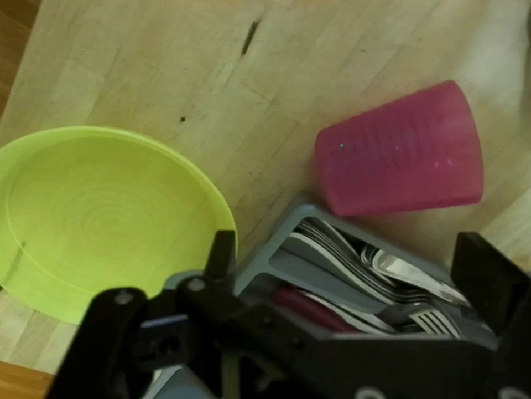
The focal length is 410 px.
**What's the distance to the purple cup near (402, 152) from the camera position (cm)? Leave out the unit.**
19.8

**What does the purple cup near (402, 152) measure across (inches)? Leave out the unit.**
2.4

